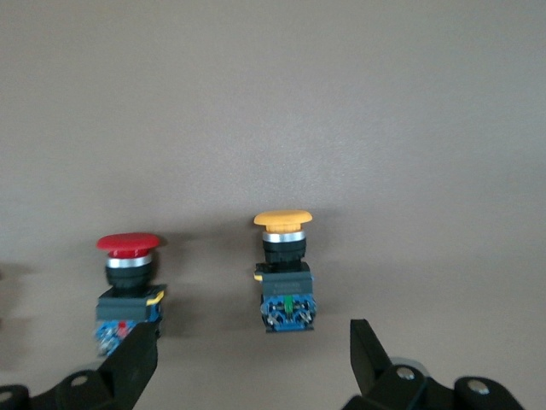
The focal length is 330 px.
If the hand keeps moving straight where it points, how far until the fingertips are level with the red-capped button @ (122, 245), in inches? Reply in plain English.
In the pointing direction, the distance still to close between the jaws and the red-capped button @ (122, 245) is 2.2in.
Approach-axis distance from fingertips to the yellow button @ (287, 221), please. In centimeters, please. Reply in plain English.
The along-axis distance from the fingertips to the yellow button @ (287, 221) works out to 6.1cm.
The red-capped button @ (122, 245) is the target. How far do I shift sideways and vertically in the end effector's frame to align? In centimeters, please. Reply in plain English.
To center the red-capped button @ (122, 245) on the tool axis, the gripper moves 8.8cm to the left and 2.8cm up.
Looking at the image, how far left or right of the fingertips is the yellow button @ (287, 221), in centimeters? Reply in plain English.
Measured sideways from the fingers, the position of the yellow button @ (287, 221) is 1.9cm to the right.
